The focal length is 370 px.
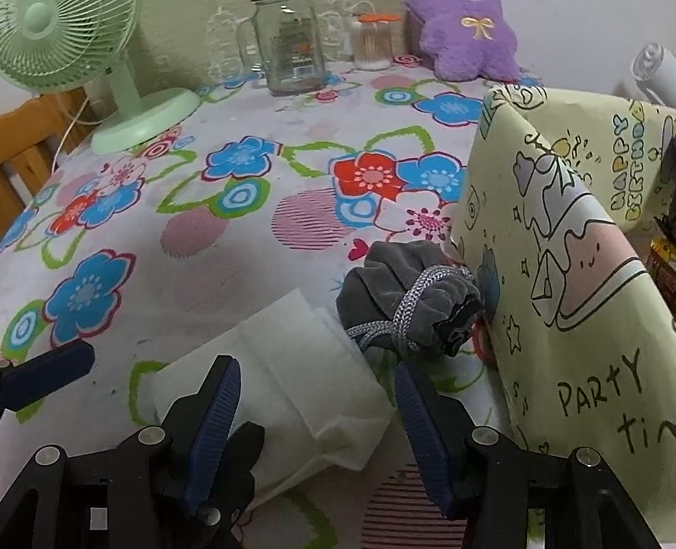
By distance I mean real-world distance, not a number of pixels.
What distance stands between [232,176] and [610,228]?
27.7cm

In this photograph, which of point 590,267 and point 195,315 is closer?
point 590,267

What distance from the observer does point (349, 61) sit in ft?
1.623

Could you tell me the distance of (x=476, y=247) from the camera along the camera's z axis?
0.155m

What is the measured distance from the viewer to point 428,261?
6.19 inches

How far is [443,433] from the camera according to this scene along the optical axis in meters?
0.077

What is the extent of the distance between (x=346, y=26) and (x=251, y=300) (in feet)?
1.569

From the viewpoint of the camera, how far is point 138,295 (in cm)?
20.8

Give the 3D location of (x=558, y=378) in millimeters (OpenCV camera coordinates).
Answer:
(61, 29, 85)

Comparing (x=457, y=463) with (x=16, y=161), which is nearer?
(x=457, y=463)

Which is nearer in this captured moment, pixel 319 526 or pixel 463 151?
pixel 319 526

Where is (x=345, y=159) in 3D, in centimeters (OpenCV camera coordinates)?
(0.7, -9.2, 28.2)

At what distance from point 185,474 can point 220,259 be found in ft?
0.545

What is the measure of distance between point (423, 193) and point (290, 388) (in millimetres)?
167

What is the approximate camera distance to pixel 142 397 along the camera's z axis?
0.159m

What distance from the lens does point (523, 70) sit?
0.426 m

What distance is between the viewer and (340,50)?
48.9 cm

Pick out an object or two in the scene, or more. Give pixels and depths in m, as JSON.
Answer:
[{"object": "yellow box", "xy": [587, 341], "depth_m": 0.071}, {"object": "grey pouch", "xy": [409, 305], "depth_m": 0.140}, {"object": "white pouch", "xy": [297, 371], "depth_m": 0.132}]
